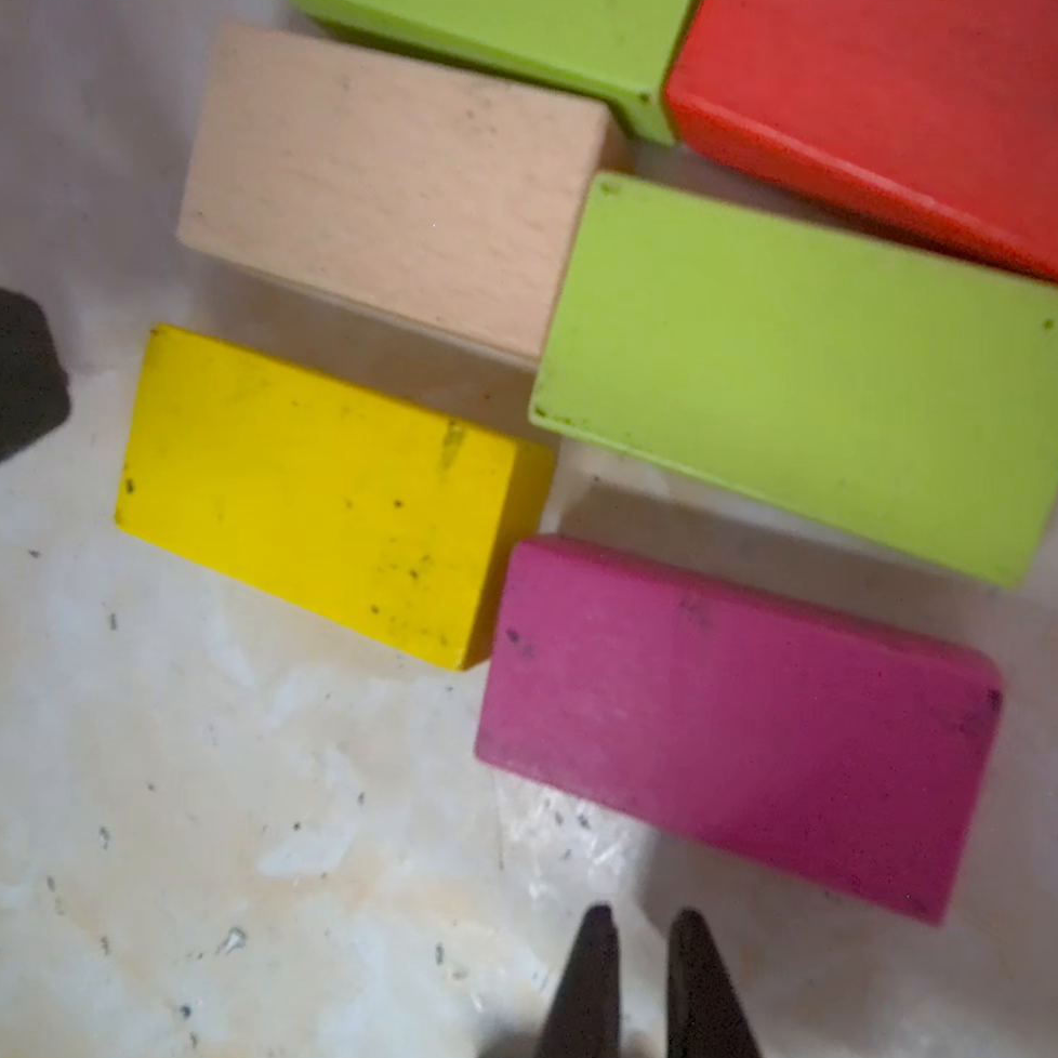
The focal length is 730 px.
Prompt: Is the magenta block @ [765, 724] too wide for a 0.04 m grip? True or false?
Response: false

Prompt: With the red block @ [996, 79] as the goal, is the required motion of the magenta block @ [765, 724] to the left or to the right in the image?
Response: right

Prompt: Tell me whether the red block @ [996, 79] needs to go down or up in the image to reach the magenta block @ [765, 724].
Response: down

